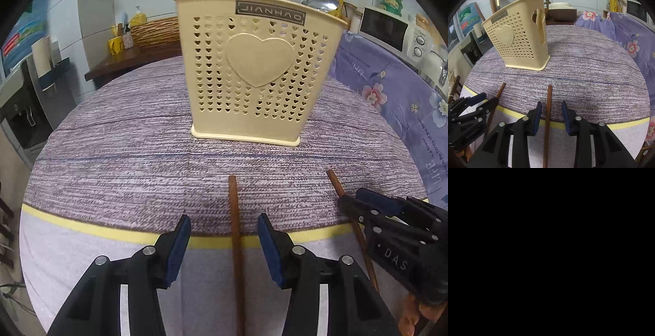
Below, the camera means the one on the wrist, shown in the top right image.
Is pixel (491, 56) less than 20 centimeters from the camera? Return a boolean.

false

Which one is less deep in the scene, pixel (526, 55) or pixel (505, 56)? Reply in plain English.

Pixel (526, 55) is in front.

Out of pixel (518, 35) and pixel (595, 128), which one is the farther away? Reply in plain English.

I'd go with pixel (518, 35).

What's the camera's distance to pixel (545, 97) (centimeters)? Reply in plain English.

Roughly 14.2 centimeters.

Estimate how far from the lens pixel (501, 102) is. I need it in centimeters. Reply in plain English.

Around 14.4 centimeters.

How far does pixel (595, 128) sit from pixel (526, 55) (centimeters)? Reply in plain English.

16.9 centimeters

